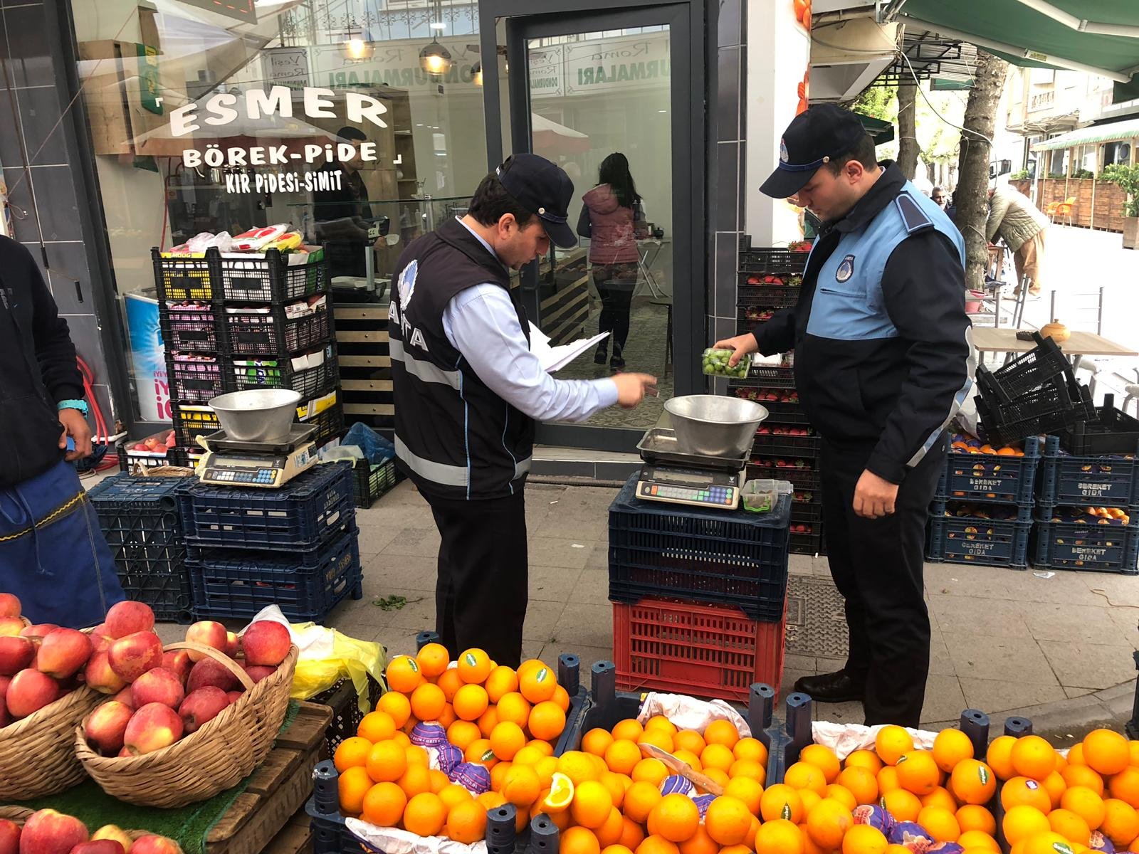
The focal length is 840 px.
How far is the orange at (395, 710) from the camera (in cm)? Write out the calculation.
Endpoints: (382, 695), (409, 719)
True span ~ 10.1 cm
Span in the image = sqrt((409 - 382)**2 + (719 - 695)**2) = 36 px
Distance = focal length * true span / span in the image = 840 * 10.1 / 36 = 235.7 cm
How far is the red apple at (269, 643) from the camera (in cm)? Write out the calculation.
Endpoints: (240, 643), (291, 643)
True span ~ 13.0 cm
Span in the image = 291 - 240 = 51 px
Distance = focal length * true span / span in the image = 840 * 13.0 / 51 = 214.1 cm
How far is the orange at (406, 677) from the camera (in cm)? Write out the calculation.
Endpoints: (405, 655), (405, 694)
True span ~ 11.2 cm
Span in the image = 694 - 655 = 39 px
Distance = focal length * true span / span in the image = 840 * 11.2 / 39 = 241.2 cm
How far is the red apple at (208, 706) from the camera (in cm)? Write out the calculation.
Endpoints: (183, 729), (228, 695)
True span ~ 12.8 cm
Span in the image = sqrt((228 - 183)**2 + (729 - 695)**2) = 56 px
Distance = focal length * true span / span in the image = 840 * 12.8 / 56 = 192.0 cm
